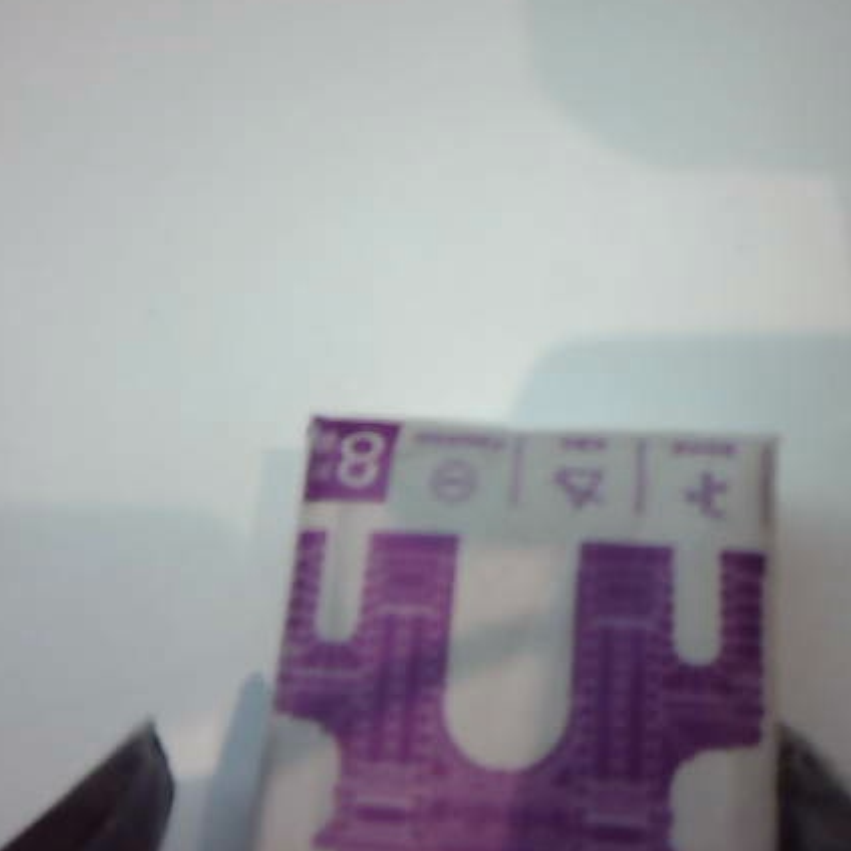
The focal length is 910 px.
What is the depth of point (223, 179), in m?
0.145
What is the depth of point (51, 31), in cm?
15.7
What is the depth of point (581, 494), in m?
0.097
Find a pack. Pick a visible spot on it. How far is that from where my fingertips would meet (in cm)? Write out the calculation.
Where the fingertips would meet: pixel (461, 757), depth ≈ 9.5 cm
Pack: pixel (534, 651), depth ≈ 9.1 cm
Ahead = object depth - fingertip depth = 9.1 - 9.5 = -0.4 cm
Right of the fingertips ≈ 0.8 cm
Down from the fingertips ≈ -1.2 cm
Total distance = √(ahead² + right² + down²) = √((-0.4)² + 0.8² + (-1.2)²) = 1.5 cm
